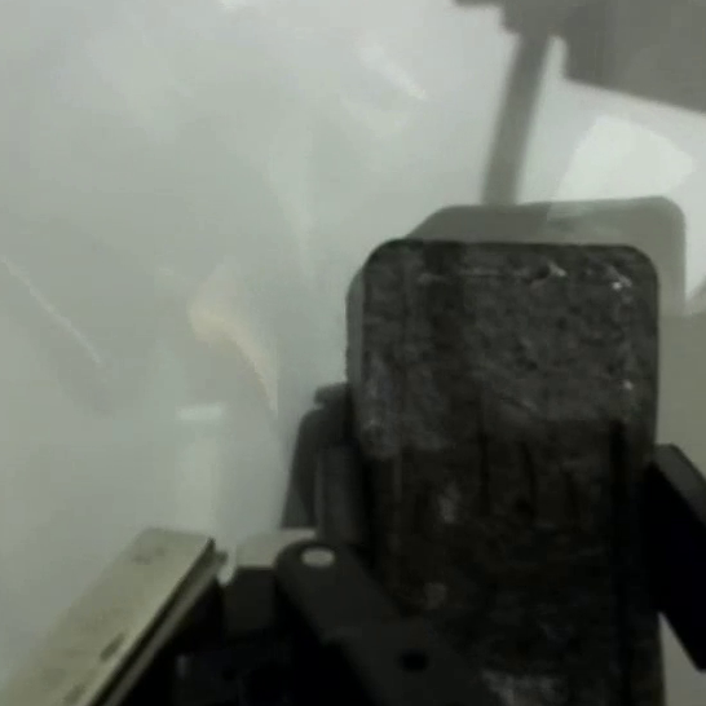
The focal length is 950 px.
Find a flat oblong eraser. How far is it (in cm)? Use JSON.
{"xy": [508, 334], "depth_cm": 16.4}
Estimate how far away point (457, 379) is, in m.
0.16
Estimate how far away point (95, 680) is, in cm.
9.7
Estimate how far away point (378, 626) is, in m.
0.10
